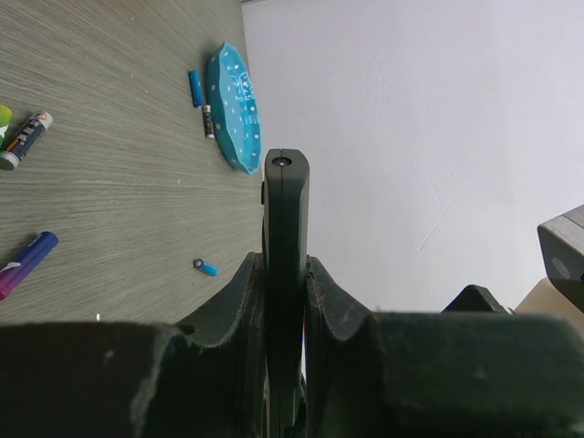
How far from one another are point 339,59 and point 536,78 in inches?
15.23

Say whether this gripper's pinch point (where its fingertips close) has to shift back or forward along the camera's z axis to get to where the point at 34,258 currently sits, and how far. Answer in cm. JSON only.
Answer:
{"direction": "forward", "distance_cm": 3.3}

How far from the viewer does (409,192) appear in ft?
2.409

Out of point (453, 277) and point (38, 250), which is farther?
point (453, 277)

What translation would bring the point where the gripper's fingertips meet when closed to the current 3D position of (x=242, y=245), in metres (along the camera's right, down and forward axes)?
(-0.075, 0.020, 0.406)

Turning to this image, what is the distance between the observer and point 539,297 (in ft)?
0.579

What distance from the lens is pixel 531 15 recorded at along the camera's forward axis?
0.693 m

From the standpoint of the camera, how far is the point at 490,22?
70.2 centimetres

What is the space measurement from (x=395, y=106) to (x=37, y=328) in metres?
0.776

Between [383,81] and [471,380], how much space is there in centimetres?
78.3

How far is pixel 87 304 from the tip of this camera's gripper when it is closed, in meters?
0.153

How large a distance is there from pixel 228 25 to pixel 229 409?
681 millimetres

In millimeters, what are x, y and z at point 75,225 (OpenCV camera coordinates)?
(-137, 3, 224)

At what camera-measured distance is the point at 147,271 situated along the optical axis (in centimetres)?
29.6

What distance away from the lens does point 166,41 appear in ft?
1.242

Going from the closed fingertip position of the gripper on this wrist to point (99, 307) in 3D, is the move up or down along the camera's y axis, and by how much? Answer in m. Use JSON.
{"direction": "down", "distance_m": 0.039}

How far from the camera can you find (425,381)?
0.101 feet

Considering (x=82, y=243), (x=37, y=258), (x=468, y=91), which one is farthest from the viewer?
(x=468, y=91)

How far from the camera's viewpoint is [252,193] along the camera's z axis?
0.646 m

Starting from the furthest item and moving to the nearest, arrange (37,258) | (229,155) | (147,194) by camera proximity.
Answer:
(229,155)
(147,194)
(37,258)

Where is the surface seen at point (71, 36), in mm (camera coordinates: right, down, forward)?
(-150, -125, 240)

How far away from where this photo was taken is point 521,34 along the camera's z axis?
69.6 cm

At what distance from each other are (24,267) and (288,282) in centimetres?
15.1

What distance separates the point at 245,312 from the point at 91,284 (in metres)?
0.189

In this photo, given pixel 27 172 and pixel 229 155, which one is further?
pixel 229 155

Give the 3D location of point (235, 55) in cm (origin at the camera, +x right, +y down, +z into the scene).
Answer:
(-9.0, -26.1, 56.2)

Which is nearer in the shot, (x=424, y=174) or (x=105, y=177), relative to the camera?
(x=105, y=177)
